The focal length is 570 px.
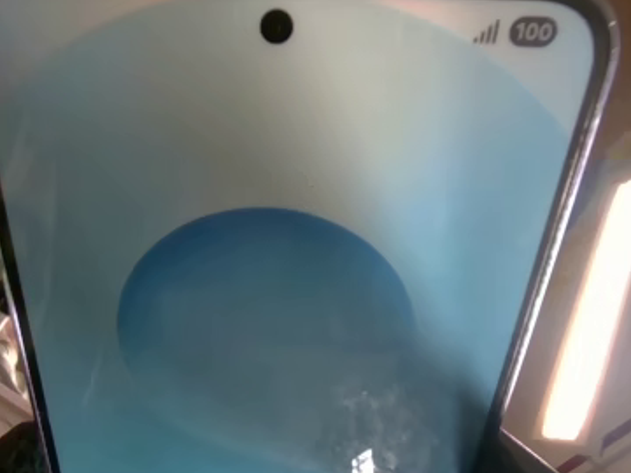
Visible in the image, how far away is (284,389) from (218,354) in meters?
0.011

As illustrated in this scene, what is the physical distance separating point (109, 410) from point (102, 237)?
3.0cm

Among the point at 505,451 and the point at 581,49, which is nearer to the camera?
the point at 581,49

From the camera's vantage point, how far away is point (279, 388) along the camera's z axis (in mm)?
83

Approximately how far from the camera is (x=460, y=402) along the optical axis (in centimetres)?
8.5

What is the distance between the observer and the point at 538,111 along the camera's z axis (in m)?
0.067

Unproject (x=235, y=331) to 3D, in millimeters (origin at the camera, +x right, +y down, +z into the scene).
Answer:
(-11, 13, 79)

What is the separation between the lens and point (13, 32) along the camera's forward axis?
60 millimetres

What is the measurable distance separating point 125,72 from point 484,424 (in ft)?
0.232

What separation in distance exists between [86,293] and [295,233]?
0.030 metres

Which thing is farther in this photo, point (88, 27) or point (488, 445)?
point (488, 445)

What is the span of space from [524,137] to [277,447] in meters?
0.058

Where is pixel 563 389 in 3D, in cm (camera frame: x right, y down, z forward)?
(78.9, 49.2, 188.3)

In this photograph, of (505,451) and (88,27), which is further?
(505,451)

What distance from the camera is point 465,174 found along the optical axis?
0.070 metres

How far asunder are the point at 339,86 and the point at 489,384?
0.159ft

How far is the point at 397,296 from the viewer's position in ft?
0.252

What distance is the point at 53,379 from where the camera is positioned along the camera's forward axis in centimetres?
8.1

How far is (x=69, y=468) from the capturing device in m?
0.090

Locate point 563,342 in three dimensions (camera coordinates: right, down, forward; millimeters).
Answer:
(820, 354, 1965)

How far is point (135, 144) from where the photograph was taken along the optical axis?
6.6 centimetres
